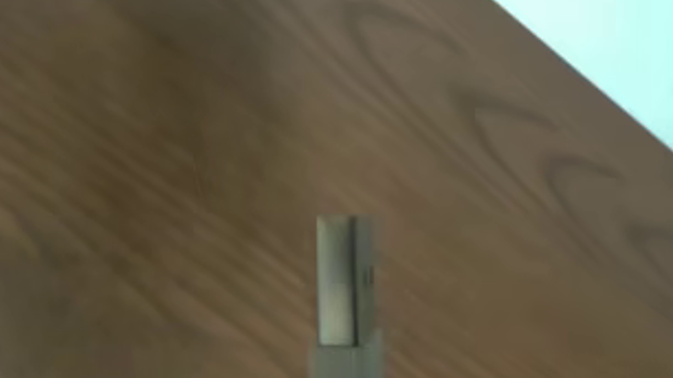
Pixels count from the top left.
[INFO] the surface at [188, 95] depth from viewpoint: 0.43 metres
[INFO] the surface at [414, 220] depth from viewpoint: 0.49 metres
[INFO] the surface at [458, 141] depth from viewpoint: 0.53 metres
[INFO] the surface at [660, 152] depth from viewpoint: 0.65 metres
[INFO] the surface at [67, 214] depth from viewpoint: 0.38 metres
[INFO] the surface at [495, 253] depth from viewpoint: 0.52 metres
